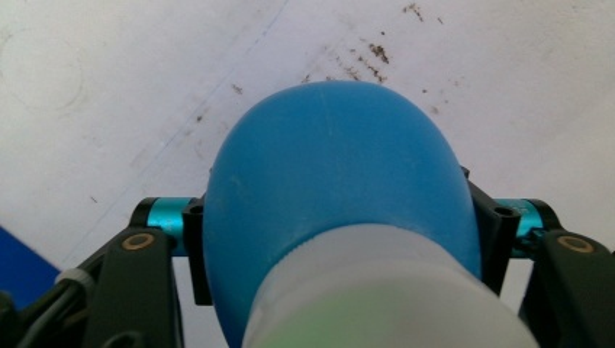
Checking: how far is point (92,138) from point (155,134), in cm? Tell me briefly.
About 4.2cm.
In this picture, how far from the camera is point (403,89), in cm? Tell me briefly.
Approximately 20.7cm.
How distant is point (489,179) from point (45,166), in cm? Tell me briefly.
Best guess: 30.4cm.
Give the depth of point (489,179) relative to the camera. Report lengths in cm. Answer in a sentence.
I'd estimate 22.2cm.
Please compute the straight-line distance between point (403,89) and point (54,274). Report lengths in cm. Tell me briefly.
Roughly 27.3cm in a straight line.
